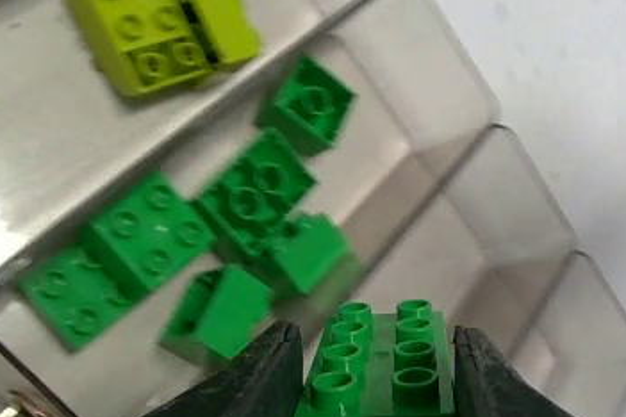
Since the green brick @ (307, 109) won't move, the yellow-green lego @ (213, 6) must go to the right in the image to meet it.
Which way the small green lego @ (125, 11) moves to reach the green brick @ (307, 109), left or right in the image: right.
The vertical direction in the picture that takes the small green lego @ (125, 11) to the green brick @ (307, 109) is down.
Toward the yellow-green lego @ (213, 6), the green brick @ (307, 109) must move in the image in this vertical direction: up.
